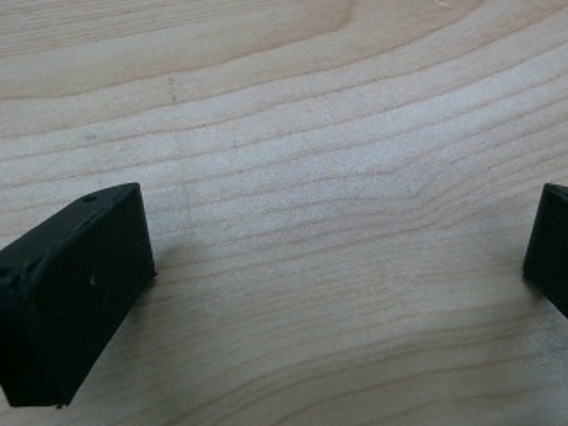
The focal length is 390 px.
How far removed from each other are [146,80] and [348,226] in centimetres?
7.6

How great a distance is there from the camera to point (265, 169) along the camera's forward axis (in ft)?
0.352

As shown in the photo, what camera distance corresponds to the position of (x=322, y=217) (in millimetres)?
101

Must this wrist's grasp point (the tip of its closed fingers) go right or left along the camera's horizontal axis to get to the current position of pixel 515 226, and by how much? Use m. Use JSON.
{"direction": "right", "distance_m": 0.048}

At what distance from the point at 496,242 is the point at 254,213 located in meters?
0.064

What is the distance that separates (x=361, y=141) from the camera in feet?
0.358

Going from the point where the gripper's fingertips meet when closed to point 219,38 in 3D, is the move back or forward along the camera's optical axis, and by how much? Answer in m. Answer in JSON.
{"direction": "forward", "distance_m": 0.018}

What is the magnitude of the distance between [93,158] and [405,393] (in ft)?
0.331

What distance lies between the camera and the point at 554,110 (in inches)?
4.32

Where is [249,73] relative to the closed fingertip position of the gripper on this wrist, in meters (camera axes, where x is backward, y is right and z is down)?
(-0.012, -0.024, -0.038)

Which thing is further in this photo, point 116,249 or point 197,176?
point 197,176

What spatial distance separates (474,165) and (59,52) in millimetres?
131

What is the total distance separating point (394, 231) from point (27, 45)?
126 mm

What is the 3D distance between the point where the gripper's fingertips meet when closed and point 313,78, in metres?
0.038

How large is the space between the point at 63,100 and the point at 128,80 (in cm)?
1.9

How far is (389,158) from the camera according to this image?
107mm

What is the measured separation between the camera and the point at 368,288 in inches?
3.70

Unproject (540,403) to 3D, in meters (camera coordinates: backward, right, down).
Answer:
(-0.082, 0.058, 0.043)

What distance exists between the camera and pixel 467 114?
0.111 meters

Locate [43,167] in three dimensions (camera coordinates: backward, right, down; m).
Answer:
(-0.111, -0.066, -0.012)

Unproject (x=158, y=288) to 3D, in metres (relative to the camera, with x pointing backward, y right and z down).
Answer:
(-0.097, -0.030, 0.018)

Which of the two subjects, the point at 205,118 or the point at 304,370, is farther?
the point at 205,118

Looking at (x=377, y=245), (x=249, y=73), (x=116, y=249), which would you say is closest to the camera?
(x=116, y=249)

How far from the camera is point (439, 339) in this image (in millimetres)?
89

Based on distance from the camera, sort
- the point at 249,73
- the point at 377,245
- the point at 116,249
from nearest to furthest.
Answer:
1. the point at 116,249
2. the point at 377,245
3. the point at 249,73

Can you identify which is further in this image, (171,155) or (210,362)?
(171,155)

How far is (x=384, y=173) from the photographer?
105mm
